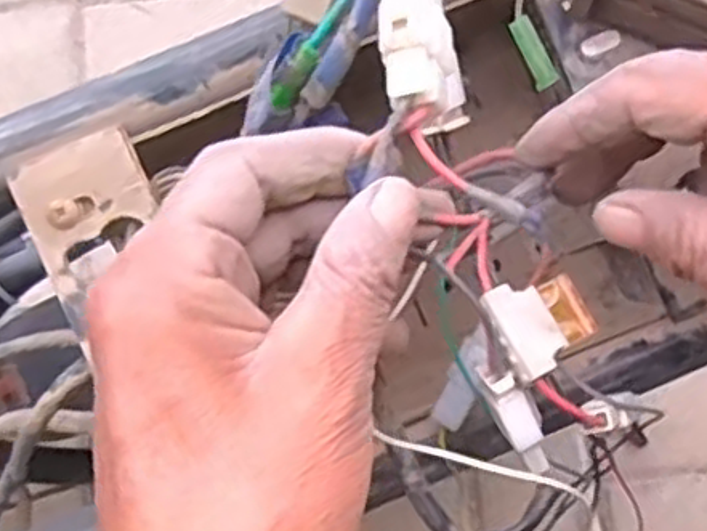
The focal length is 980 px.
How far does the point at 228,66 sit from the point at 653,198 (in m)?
0.142

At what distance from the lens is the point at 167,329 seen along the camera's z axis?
0.211 meters

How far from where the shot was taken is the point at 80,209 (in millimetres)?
316

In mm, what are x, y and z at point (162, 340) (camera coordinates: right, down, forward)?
(-39, 16, 211)

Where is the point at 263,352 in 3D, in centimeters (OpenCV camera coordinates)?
(-1.9, 2.0, 22.2)

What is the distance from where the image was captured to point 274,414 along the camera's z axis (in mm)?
210

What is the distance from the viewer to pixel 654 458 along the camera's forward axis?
766 millimetres

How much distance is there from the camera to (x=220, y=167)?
234mm

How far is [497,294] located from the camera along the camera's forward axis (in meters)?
0.259

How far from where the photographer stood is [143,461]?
8.21 inches

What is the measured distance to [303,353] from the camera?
22.0 cm

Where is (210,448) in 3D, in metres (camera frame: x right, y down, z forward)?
(-0.029, 0.039, 0.208)

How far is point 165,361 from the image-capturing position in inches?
8.28
